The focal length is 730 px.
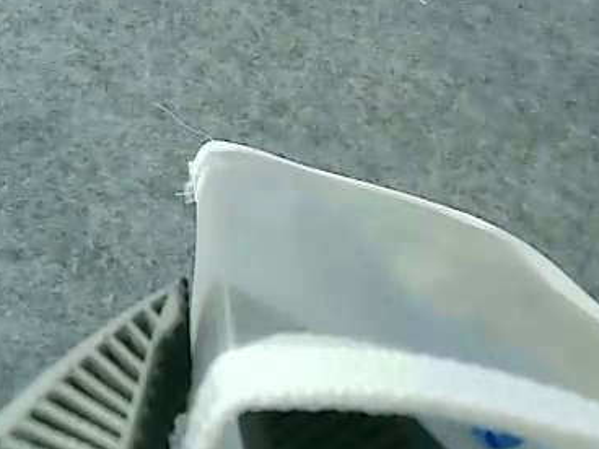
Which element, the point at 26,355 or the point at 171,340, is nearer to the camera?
the point at 171,340

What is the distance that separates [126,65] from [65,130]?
0.038 metres

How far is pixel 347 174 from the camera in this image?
0.975 feet

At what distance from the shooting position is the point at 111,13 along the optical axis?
0.312 m

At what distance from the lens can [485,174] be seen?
1.003 feet

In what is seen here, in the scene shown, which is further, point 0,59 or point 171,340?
point 0,59

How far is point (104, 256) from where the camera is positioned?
0.887 ft

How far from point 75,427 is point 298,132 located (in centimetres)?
21.7

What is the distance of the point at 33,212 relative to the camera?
27.3cm

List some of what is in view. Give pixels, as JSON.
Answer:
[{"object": "pouch", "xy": [407, 274]}]

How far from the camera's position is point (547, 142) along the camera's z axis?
313 millimetres

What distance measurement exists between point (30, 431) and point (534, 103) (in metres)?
0.275

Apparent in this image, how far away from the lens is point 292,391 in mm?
97

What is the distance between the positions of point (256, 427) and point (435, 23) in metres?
0.267

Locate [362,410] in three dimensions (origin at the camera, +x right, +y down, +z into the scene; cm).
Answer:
(0.8, 2.5, 9.7)

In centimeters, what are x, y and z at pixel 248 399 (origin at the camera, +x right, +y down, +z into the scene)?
(-0.7, 2.3, 9.8)

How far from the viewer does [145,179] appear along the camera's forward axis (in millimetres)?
283
